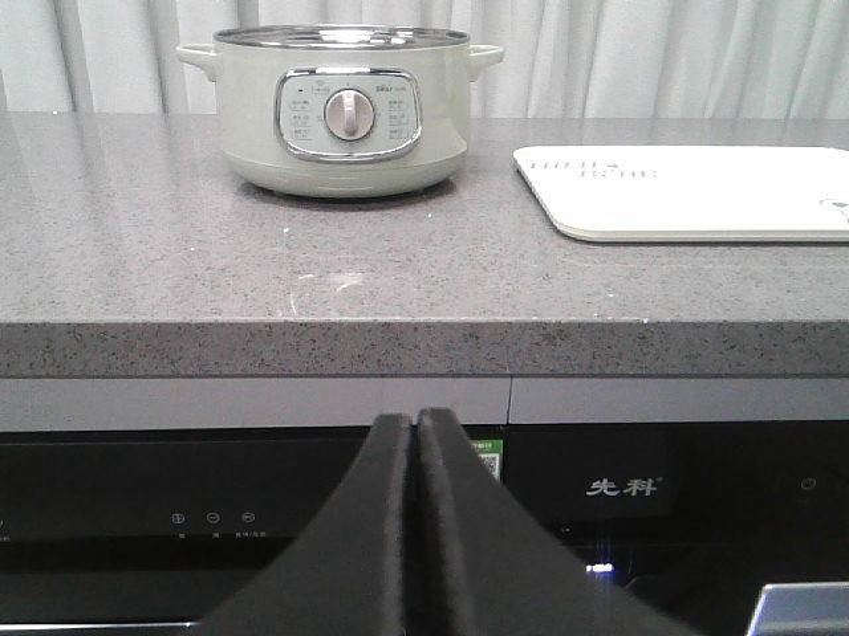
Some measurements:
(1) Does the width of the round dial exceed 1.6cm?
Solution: Yep.
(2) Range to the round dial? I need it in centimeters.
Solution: 52.1cm.
